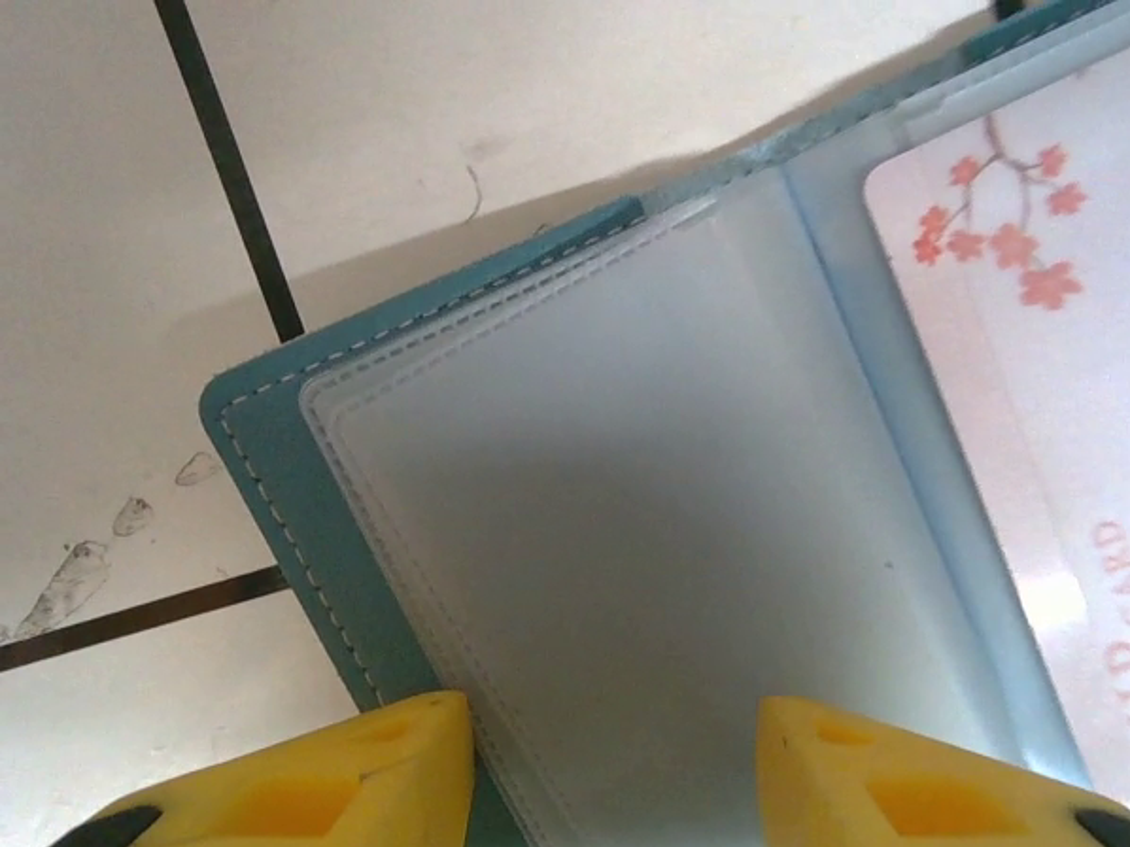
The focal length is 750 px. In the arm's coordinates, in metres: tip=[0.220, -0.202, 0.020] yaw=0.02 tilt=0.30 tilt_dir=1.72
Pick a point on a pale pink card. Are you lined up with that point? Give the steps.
Pale pink card: at (1044, 227)
Where the gripper would land: (613, 709)
Error right in the image ~ 0.048 m
Error up in the image ~ 0.061 m
Image right, in the arm's axes = (cos(yaw), sin(yaw)) = (cos(0.02), sin(0.02)) = (1.000, 0.020)
Image up, in the arm's axes = (-sin(yaw), cos(yaw)) = (-0.020, 1.000)
Move = error right * image right + error up * image up = 0.048 * (1.000, 0.020) + 0.061 * (-0.020, 1.000) = (0.047, 0.062) m
Goal = tip + move = (0.220, -0.202) + (0.047, 0.062) = (0.267, -0.140) m
Distance to move = sqrt(0.047**2 + 0.062**2) = 0.078 m
Lined up (within 0.02 m)? 0.078 >= 0.02, so no
